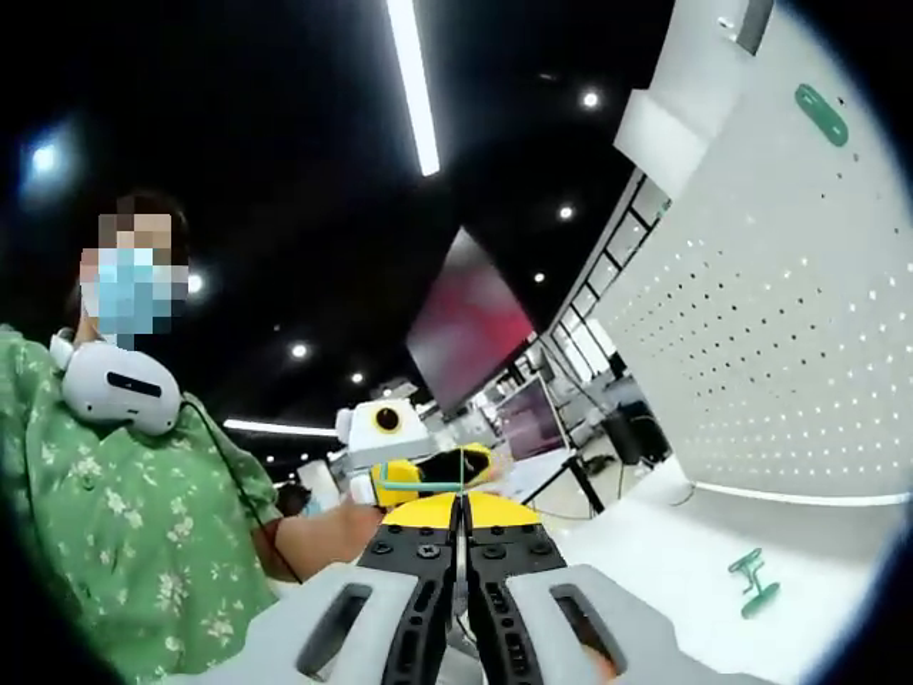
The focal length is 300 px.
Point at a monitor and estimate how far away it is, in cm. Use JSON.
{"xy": [528, 417], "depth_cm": 91.8}
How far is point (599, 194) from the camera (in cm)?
336.4
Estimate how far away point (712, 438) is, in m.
0.299
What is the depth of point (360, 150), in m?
1.726
